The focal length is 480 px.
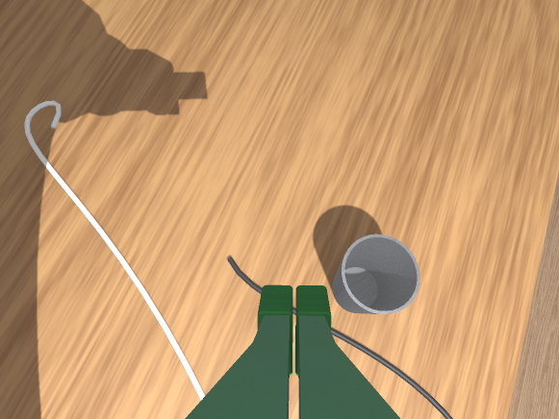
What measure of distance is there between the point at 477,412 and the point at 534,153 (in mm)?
324

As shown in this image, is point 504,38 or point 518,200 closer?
point 518,200

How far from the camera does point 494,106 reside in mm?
620

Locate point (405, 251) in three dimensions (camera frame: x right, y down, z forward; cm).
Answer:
(11.8, 3.9, 45.1)

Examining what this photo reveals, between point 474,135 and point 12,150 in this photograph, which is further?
point 474,135

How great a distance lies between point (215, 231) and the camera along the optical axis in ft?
1.701

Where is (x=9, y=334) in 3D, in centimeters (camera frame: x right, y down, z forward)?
(-25.5, 11.9, 46.0)

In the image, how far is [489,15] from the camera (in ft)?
2.197

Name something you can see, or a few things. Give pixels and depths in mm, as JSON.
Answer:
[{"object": "cup", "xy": [376, 277], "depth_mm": 515}]

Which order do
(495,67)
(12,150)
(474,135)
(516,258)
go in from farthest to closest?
(495,67) → (474,135) → (516,258) → (12,150)

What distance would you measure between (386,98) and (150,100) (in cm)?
28.6

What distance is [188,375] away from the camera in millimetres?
468

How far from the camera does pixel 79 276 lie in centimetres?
48.6

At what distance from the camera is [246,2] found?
2.044ft

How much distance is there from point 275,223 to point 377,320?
15.0 centimetres

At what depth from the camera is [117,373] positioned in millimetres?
461

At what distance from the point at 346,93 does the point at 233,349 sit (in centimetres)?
33.2

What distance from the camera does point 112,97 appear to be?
0.554m
